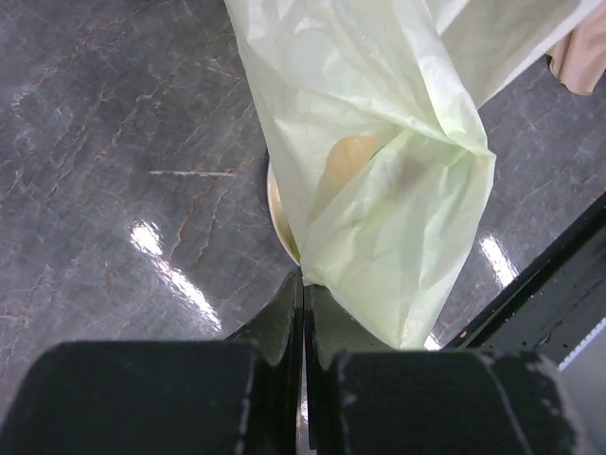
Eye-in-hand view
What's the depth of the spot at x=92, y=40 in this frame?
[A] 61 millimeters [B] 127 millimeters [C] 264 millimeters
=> C
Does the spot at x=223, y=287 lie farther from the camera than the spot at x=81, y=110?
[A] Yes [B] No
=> A
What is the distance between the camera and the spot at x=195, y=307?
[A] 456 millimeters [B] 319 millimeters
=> B
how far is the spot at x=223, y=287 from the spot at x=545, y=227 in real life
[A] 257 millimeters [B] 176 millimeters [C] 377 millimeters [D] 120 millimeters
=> C
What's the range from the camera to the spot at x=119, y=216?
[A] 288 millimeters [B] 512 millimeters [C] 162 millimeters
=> A
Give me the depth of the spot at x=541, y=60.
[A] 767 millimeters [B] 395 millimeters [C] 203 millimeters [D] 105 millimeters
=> B
